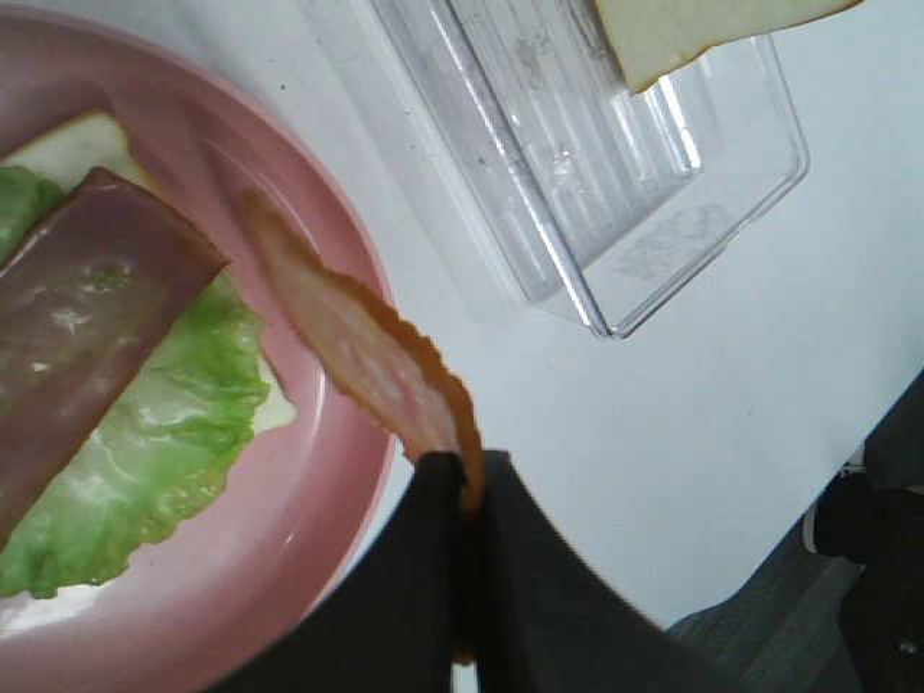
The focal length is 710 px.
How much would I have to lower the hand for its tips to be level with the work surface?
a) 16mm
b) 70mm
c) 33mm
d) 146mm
d)
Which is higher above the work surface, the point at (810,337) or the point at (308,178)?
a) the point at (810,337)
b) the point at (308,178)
b)
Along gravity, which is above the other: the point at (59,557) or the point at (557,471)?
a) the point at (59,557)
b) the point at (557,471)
a)
